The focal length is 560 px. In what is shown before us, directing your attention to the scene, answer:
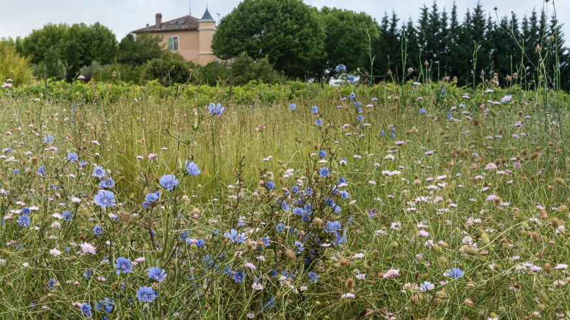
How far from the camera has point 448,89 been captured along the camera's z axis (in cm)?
739

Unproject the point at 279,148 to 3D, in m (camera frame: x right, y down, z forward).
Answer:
(-0.05, -0.11, 5.28)

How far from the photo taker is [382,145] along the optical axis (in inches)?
170

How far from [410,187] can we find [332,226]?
118 cm

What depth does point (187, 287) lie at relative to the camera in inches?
68.4

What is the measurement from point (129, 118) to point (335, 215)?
3355 mm

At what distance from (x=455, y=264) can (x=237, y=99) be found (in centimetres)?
835

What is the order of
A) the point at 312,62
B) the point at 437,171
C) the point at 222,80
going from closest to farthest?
the point at 437,171, the point at 222,80, the point at 312,62

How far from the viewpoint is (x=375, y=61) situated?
19.2 m

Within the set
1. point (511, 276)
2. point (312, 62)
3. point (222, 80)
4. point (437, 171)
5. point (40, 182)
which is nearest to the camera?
point (511, 276)

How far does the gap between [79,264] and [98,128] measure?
3.20 metres

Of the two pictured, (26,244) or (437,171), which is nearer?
(26,244)

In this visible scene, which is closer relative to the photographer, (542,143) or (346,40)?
(542,143)

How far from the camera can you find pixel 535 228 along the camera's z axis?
2701 mm

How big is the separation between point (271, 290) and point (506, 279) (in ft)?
3.19

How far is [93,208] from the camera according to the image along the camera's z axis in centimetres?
236

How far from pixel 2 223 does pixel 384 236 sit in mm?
1832

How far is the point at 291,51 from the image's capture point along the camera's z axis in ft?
136

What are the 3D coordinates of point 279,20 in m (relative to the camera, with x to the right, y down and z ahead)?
(-0.43, -10.31, 41.19)

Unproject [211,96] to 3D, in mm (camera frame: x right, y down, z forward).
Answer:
(-1354, -1172, 10328)

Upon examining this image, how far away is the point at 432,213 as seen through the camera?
316 cm

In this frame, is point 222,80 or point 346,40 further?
point 346,40

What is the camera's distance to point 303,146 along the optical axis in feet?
16.9
